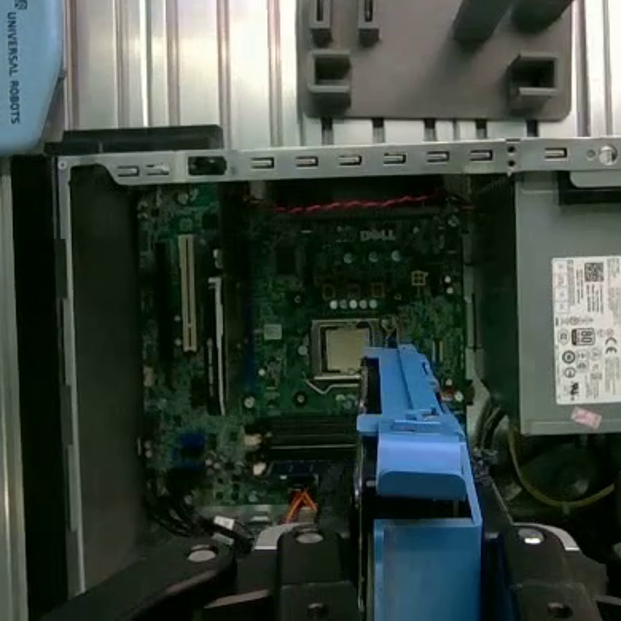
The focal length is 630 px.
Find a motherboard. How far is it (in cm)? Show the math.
Position in the image: (268, 293)
Endpoints: (142, 351), (465, 347)
Apparent size = sqrt((465 - 142)^2 + (351 - 347)^2) = 323 px
Real size ≈ 24.3 cm
Distance = focal length * real size / apparent size = 630 * 24.3 / 323 = 47.4 cm
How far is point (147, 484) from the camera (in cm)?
46.2
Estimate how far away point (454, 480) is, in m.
0.128
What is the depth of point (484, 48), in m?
0.481
